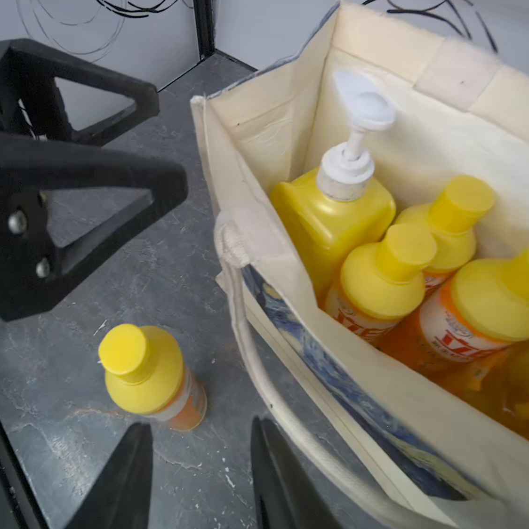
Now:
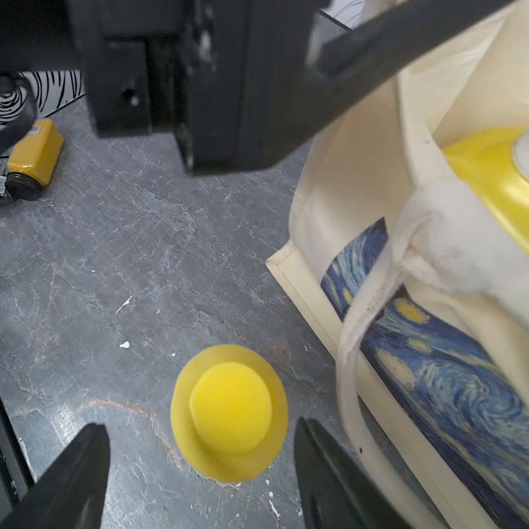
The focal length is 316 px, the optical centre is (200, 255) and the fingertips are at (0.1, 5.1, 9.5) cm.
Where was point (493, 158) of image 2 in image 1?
[308, 183]
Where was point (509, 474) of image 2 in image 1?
[366, 404]
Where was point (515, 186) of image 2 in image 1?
[320, 200]
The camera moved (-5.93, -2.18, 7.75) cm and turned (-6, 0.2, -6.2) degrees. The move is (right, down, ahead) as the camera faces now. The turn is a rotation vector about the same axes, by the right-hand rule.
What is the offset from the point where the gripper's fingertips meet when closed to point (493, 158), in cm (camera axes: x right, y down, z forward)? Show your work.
In image 1: (308, 183)
Lens distortion: small
Without the rotation = (308, 183) rotated by (6, -0.2, 6.2) degrees = (319, 160)
Parallax in x = 319 − 493 = -174 px
Pixels from centre = 319 − 200 = 119 px
Depth = (focal length × move right − pixels from centre × move ahead) / parallax = (316 × (-5.93) − 119 × 7.75) / (-174) = (-1873.88 − 922.25) / (-174) = -2796.13 / (-174) = 16.1 cm
Right of the camera ≈ 15.0 cm
Down from the camera ≈ -4.5 cm
From the fingertips = (right, down, depth) − fingertips = (15.0, -4.5, 16.1) − (0.1, 5.1, 9.5) = (14.9, -9.6, 6.6) cm
Between the fingers? no
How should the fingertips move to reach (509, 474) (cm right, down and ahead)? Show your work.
In image 1: (366, 404)
Lens distortion: small
Without the rotation = (366, 404) rotated by (6, -0.2, 6.2) degrees = (343, 381)
Parallax in x = 343 − 509 = -166 px
Pixels from centre = 343 − 200 = 143 px
Depth = (focal length × move right − pixels from centre × move ahead) / parallax = (316 × (-5.93) − 143 × 7.75) / (-166) = (-1873.88 − 1108.25) / (-166) = -2982.13 / (-166) = 18.0 cm
Right of the camera ≈ 17.7 cm
Down from the camera ≈ 11.6 cm
From the fingertips = (right, down, depth) − fingertips = (17.7, 11.6, 18.0) − (0.1, 5.1, 9.5) = (17.6, 6.5, 8.5) cm
Between the fingers? no
